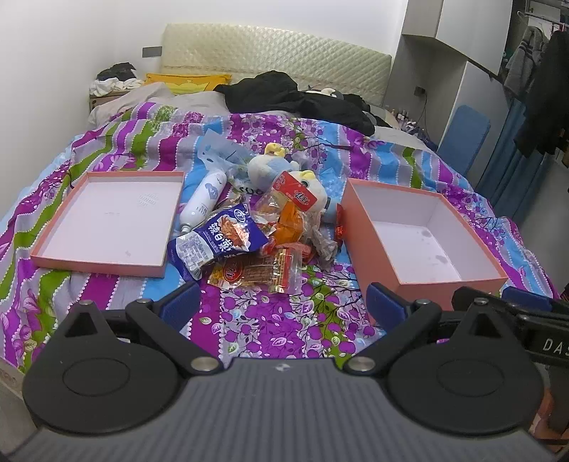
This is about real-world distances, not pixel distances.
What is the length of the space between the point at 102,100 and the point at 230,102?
3.807 ft

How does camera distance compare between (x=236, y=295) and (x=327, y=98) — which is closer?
(x=236, y=295)

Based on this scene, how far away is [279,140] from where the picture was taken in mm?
819

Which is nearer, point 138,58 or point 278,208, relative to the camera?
point 278,208

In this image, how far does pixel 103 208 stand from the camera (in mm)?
551

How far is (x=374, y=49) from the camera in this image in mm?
1785

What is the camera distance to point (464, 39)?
4.096 ft

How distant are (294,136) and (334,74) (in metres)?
1.392

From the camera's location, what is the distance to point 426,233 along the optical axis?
70.3 centimetres

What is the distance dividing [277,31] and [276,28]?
0.068 meters

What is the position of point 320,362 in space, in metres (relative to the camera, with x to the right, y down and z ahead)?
(0.009, 0.035, 0.060)

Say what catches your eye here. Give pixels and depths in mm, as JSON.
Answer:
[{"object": "headboard", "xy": [277, 57], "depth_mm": 1743}, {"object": "bed", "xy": [270, 320], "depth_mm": 417}]

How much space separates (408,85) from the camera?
6.333 ft

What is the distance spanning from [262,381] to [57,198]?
782 millimetres

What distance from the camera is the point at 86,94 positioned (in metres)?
1.342

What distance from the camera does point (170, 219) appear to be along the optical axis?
0.570m

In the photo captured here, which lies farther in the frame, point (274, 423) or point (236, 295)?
point (236, 295)

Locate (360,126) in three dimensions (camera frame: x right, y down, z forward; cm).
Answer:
(31.0, -39.3, 100.0)
